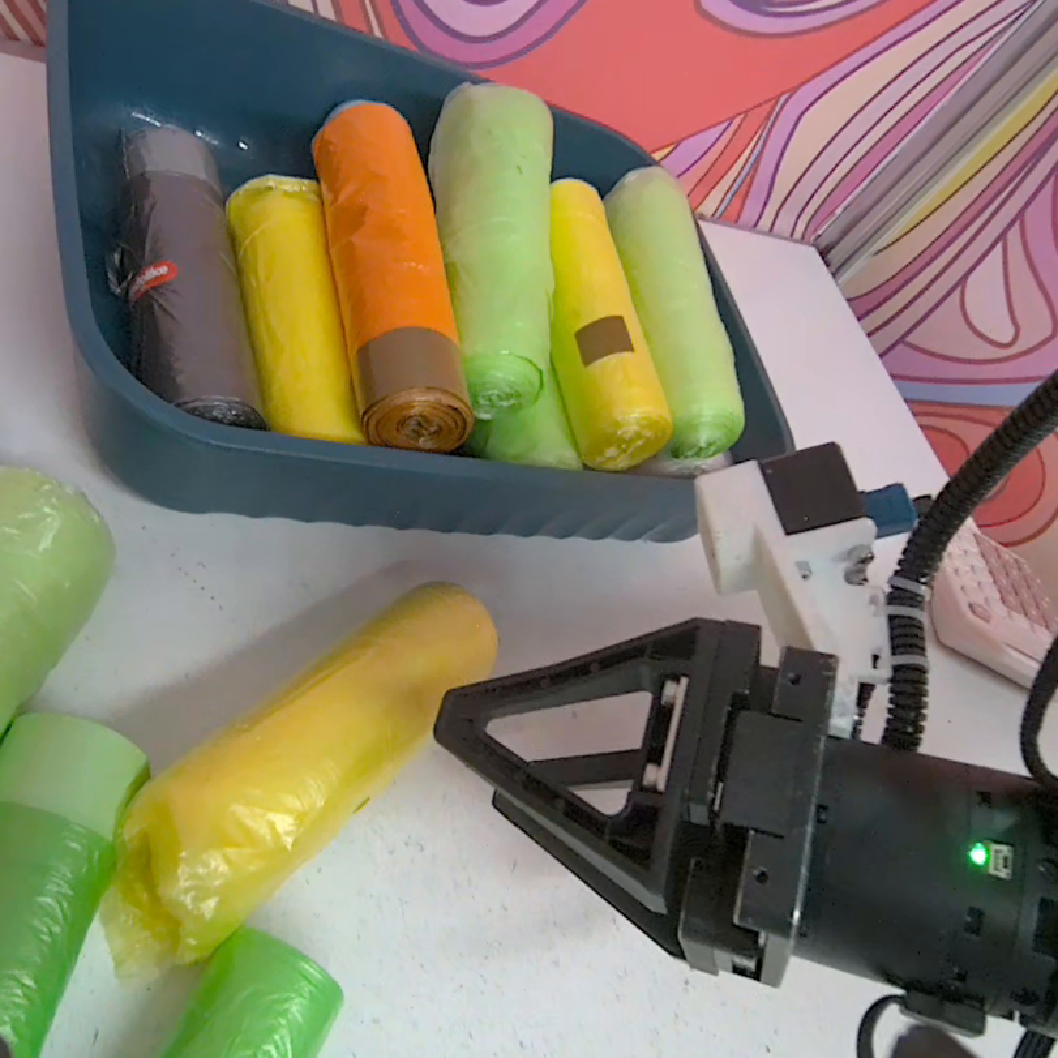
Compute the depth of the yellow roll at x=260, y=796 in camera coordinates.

260 mm

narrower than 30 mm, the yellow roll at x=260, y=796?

No

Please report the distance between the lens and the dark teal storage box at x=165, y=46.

407 mm

